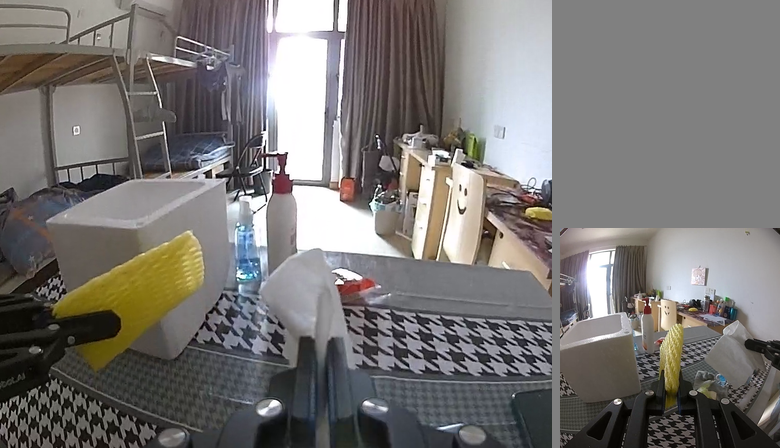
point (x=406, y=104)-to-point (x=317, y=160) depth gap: 2.1 feet
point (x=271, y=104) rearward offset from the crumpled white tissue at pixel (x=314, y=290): 12.0 feet
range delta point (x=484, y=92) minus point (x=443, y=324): 5.3 feet
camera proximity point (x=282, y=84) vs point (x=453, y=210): point (x=453, y=210)
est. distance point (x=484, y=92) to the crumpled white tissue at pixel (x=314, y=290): 8.9 feet
